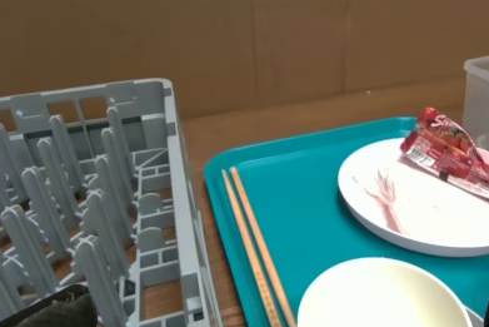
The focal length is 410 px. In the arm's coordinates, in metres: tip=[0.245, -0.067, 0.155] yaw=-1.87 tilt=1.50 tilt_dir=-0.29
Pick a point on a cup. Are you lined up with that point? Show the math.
Cup: at (384, 318)
Going straight down, the gripper lands: below the image
Offset right in the image ≈ 0.042 m
Offset up in the image ≈ 0.061 m
Image right, in the arm's axes = (cos(yaw), sin(yaw)) = (cos(-1.87), sin(-1.87)) = (-0.295, -0.956)
Image up, in the arm's axes = (-sin(yaw), cos(yaw)) = (0.956, -0.295)
Move = offset right × image right + offset up × image up = 0.042 × (-0.295, -0.956) + 0.061 × (0.956, -0.295) = (0.046, -0.058) m
Target = tip + move = (0.245, -0.067) + (0.046, -0.058) = (0.291, -0.125) m
Length of the move = √(0.046² + (-0.058)²) = 0.074 m
Lined up (within 0.02 m)? 0.074 ≥ 0.02, so no
